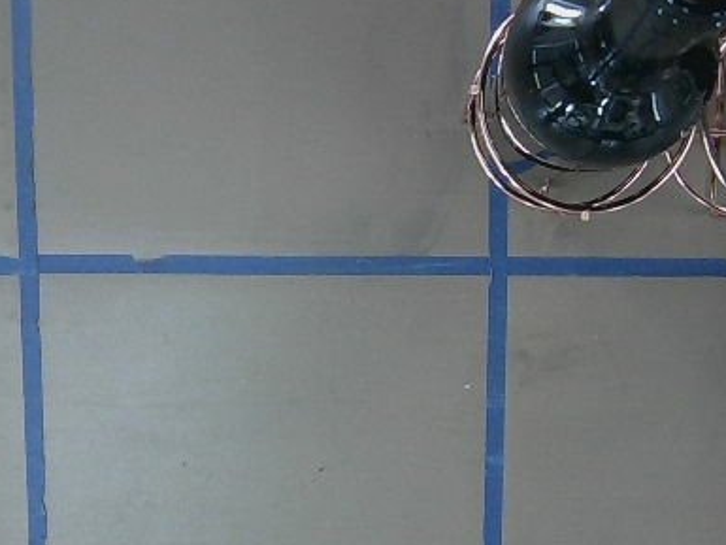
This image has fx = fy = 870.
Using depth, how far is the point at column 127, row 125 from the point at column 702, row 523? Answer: 14.5 inches
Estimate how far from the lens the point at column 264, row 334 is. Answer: Its depth is about 18.3 inches.
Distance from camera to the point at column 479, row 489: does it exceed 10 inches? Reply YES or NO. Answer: YES.
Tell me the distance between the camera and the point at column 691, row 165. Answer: Around 17.2 inches.
